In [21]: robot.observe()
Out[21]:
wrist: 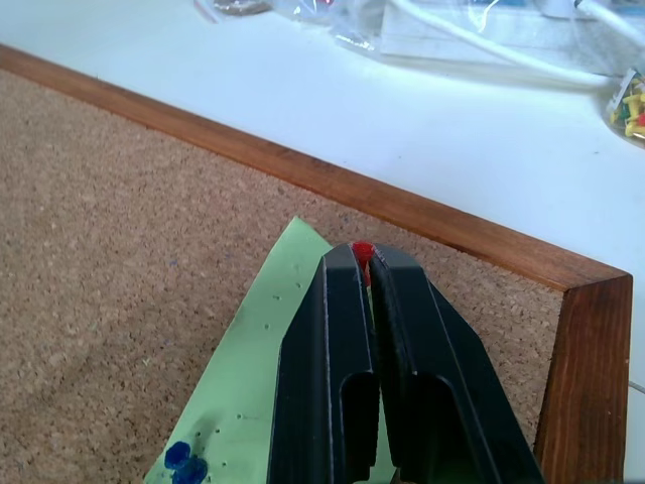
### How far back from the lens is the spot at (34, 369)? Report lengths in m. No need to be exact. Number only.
0.11

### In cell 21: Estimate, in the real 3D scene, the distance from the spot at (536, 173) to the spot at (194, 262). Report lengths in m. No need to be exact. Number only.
0.16

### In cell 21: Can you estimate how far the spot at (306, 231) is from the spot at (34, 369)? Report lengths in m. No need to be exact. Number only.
0.09

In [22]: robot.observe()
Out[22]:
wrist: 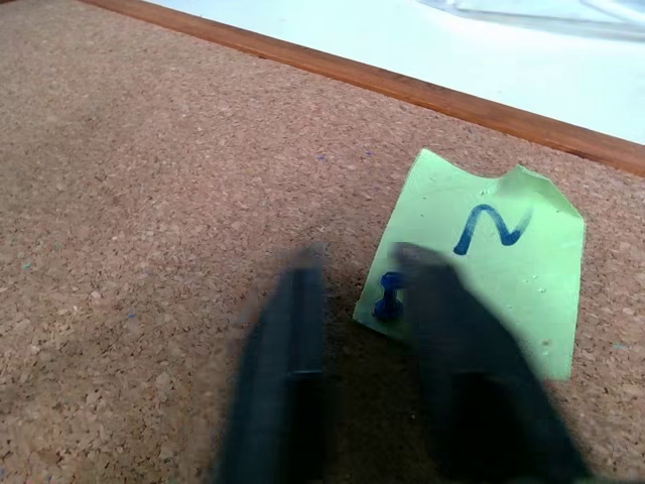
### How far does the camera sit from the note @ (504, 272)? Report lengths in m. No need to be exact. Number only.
0.11

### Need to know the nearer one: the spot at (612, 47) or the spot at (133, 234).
spot at (133, 234)

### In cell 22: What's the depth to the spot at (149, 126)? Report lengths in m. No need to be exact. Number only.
0.16

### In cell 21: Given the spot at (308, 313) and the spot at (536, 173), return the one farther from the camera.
spot at (536, 173)

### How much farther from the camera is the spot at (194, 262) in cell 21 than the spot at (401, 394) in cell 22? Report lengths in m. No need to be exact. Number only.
0.05

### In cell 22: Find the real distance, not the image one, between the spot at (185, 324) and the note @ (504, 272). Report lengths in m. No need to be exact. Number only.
0.09

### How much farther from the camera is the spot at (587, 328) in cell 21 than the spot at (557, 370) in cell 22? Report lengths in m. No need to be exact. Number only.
0.03

